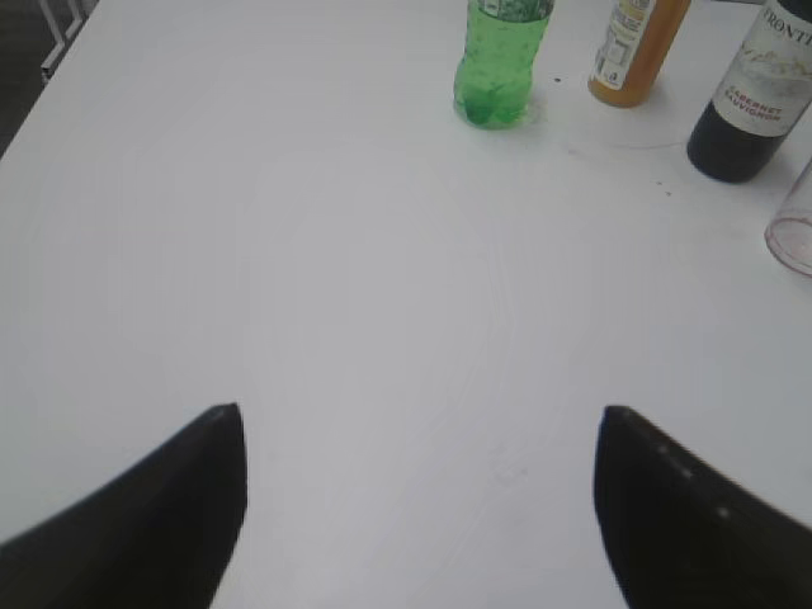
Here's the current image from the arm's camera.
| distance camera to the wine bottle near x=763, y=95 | 388 mm |
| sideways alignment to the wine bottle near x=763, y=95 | 214 mm right |
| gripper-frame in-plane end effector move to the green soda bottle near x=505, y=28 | 58 mm right and 88 mm up |
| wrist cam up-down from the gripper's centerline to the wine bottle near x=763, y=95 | 47 mm up |
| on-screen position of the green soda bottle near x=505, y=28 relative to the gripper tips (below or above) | above |
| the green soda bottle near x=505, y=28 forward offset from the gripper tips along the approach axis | 341 mm |
